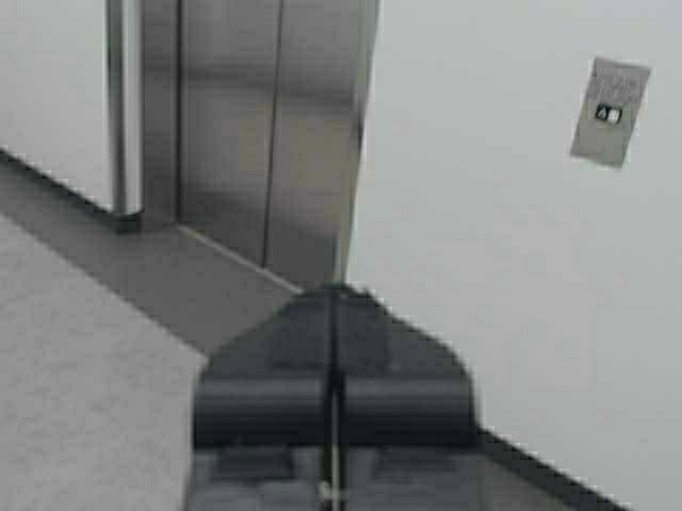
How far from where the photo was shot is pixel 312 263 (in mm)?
2274

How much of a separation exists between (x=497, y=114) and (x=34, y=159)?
2.040m

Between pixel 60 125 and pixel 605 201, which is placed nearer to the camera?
pixel 605 201

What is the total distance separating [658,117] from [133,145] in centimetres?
175.9

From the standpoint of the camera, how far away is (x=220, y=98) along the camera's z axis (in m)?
2.328

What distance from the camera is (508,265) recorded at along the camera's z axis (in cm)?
155.6

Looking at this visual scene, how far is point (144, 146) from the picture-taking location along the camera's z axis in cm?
248.4

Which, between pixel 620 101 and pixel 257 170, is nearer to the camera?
pixel 620 101

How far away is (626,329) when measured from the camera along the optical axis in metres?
1.423

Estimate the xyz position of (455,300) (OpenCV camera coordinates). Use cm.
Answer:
(26.4, 6.5, 167.7)

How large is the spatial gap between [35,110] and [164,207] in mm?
637

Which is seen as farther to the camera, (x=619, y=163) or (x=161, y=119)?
(x=161, y=119)

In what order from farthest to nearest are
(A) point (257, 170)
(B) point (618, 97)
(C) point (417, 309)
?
(A) point (257, 170)
(C) point (417, 309)
(B) point (618, 97)

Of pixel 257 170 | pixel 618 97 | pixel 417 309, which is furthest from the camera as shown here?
pixel 257 170

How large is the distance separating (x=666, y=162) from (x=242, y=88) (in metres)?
1.378

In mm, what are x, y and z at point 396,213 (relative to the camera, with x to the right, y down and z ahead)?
(129, -146, 1718)

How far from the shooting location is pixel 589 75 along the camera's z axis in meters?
1.332

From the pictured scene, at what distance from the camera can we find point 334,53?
1970 mm

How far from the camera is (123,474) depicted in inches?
60.08

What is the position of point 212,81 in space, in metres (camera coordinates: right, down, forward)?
(-0.432, -0.633, 2.326)

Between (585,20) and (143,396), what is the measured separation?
4.300 ft

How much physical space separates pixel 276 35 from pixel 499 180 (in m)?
0.932

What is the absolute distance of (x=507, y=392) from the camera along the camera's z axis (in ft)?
5.415
